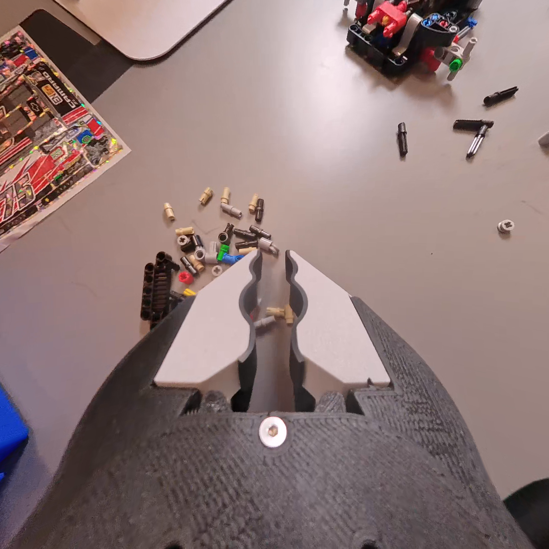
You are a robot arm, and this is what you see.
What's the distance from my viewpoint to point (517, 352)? Around 13.8 cm.
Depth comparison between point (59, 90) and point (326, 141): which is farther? It's point (59, 90).
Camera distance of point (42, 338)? 16.3 cm.
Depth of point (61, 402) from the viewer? About 15.4 cm.
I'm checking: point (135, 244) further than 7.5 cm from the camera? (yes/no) yes
